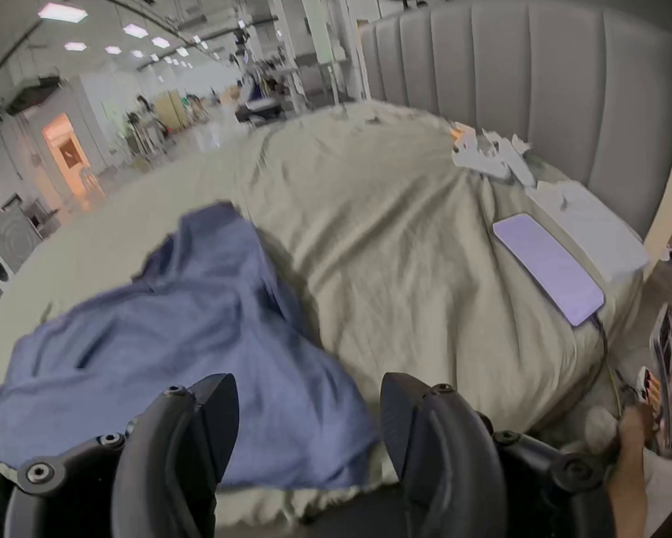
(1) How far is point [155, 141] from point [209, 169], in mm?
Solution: 5720 mm
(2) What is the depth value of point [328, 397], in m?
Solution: 0.176 m
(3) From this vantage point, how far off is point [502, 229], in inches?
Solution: 11.6 in
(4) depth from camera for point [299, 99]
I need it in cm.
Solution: 376.4 cm
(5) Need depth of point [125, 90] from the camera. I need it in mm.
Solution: 4155 mm
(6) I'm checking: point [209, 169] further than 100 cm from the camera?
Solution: no
